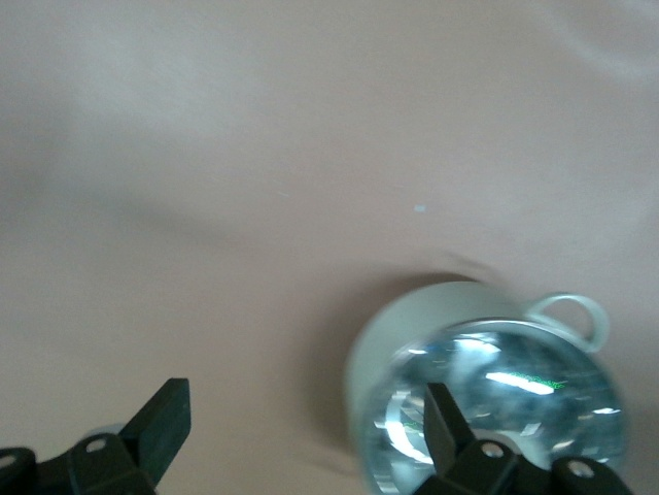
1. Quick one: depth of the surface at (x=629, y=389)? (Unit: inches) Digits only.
19.3
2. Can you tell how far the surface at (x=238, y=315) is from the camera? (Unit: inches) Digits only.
18.7
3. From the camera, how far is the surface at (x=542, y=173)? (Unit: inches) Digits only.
17.6
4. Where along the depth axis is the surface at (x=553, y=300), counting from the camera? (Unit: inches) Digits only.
18.4
